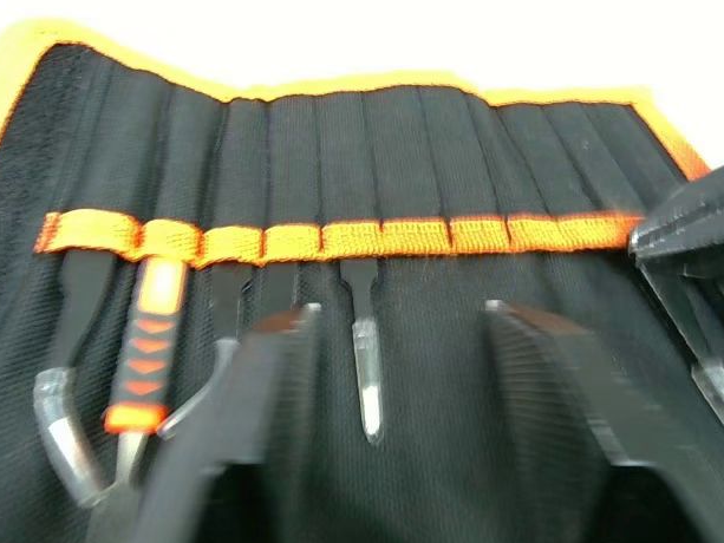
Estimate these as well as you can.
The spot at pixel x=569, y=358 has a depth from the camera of 7.0 cm.
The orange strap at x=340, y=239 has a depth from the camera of 12.0 cm.
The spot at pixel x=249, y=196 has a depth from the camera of 12.8 cm.
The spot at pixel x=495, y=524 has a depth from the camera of 8.2 cm.
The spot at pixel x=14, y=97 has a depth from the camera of 12.2 cm.
